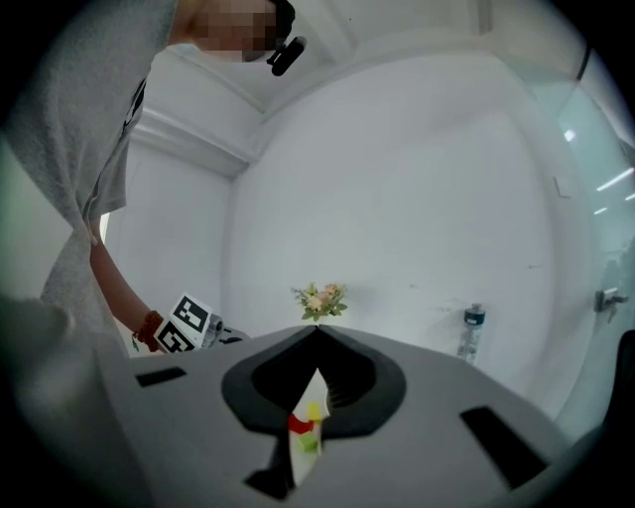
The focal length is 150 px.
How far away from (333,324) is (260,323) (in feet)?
1.845

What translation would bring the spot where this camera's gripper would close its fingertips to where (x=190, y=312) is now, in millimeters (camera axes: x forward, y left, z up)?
(72, 189, -39)

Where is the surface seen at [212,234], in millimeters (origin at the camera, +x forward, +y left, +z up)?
(1274, 1024, 172)

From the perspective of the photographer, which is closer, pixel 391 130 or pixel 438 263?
pixel 438 263

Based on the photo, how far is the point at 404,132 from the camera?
522 millimetres

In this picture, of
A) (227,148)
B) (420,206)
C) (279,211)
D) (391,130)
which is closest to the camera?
(420,206)

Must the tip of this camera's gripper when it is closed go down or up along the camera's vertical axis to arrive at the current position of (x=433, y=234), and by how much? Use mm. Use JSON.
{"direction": "up", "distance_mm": 117}

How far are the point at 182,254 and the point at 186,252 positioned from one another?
0.130ft

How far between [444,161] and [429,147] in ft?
0.301

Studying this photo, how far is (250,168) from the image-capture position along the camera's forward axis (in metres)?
1.227

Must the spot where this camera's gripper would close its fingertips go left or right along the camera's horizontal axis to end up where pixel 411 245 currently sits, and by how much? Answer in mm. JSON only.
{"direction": "right", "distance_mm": 351}

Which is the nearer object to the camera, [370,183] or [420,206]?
[420,206]

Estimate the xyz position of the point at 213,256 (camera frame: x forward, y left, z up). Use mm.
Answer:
(1275, 1008, -40)

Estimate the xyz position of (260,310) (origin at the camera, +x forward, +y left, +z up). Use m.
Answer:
(0.924, 0.384, -0.386)

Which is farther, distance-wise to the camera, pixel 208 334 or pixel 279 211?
pixel 279 211

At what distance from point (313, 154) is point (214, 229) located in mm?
1158

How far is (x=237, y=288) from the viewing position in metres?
1.109

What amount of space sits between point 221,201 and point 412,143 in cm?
164.4

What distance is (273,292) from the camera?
869 millimetres

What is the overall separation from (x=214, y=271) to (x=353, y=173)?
1.435 m

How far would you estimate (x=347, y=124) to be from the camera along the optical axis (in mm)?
694

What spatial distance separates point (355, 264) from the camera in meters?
0.612

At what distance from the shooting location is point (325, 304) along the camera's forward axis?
0.499 metres

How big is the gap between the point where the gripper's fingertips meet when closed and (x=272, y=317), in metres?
0.872

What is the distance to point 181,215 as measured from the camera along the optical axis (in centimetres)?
101.9

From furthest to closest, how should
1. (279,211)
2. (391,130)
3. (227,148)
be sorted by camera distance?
(227,148) → (279,211) → (391,130)

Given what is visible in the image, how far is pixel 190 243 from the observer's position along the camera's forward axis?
3.606 feet
